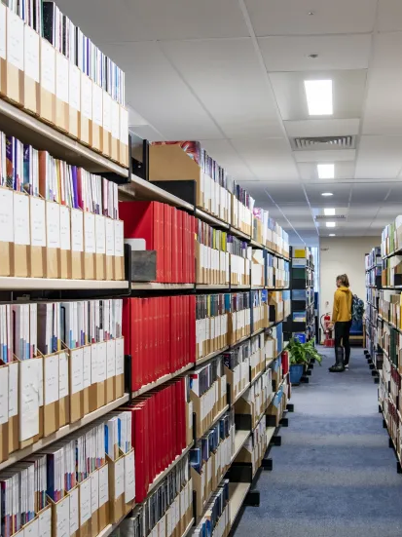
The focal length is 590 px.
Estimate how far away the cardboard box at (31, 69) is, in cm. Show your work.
Edges: (31, 28), (30, 113)
Real span ≈ 20.4 cm
Span in pixels = √((31 - 30)² + (113 - 28)²) = 85 px
Distance from the camera = focal length × real span / span in pixels = 590 × 20.4 / 85 = 141.6 cm
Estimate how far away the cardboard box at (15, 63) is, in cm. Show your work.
Edges: (15, 14), (13, 104)
Real span ≈ 20.3 cm
Span in pixels = √((15 - 13)² + (104 - 14)²) = 90 px
Distance from the camera = focal length × real span / span in pixels = 590 × 20.3 / 90 = 133.1 cm
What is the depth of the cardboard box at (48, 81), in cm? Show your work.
Edges: (48, 42), (46, 122)
Real span ≈ 20.5 cm
Span in pixels = √((48 - 46)² + (122 - 42)²) = 80 px
Distance from the camera = focal length × real span / span in pixels = 590 × 20.5 / 80 = 151.2 cm
